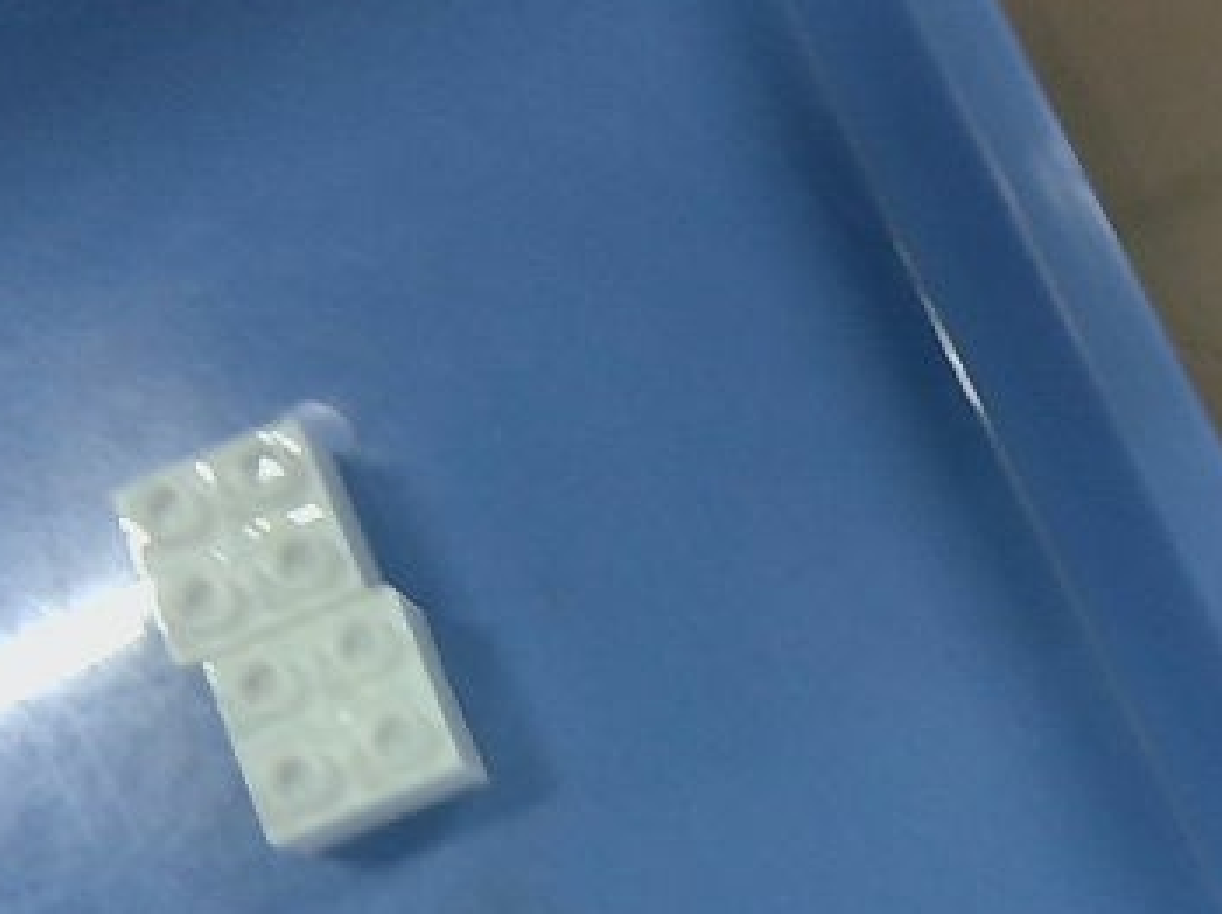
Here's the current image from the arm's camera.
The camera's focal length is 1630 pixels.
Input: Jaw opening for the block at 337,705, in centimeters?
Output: 3.4 centimeters
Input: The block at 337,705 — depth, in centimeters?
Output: 25.3 centimeters
